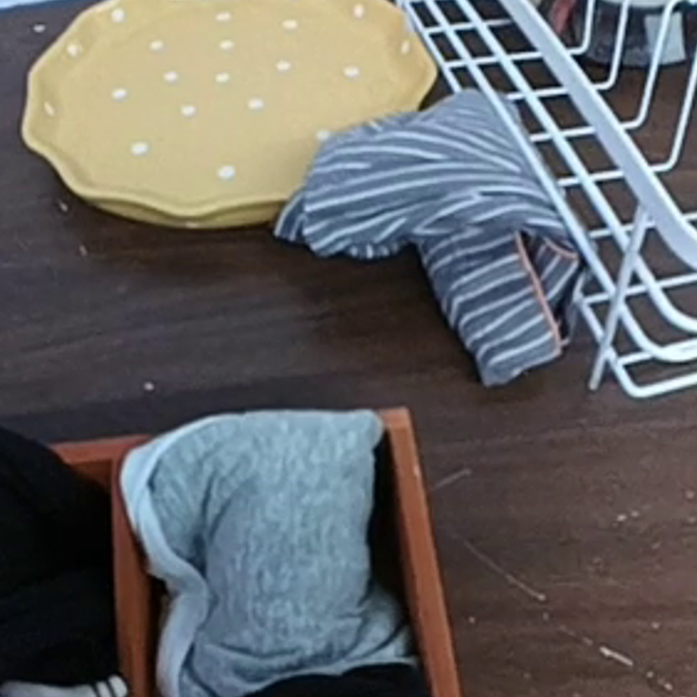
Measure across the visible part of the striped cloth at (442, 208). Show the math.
Physical span ≈ 10.4 cm
Edges: (340, 136), (568, 298)
Span in the image = √((568 − 340)² + (298 − 136)²) = 280 px
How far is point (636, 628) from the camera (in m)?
0.273
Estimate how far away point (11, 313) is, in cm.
32.2
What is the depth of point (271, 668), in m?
0.211
